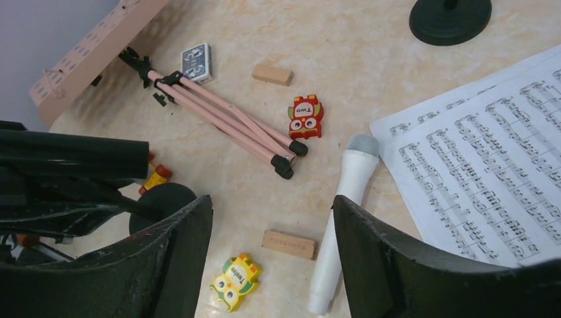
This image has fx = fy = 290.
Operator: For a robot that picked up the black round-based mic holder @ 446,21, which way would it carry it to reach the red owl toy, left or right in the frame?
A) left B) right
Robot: A) left
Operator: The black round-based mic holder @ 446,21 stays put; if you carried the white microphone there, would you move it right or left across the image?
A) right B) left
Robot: A) right
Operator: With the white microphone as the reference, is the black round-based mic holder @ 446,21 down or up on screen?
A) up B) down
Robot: A) up
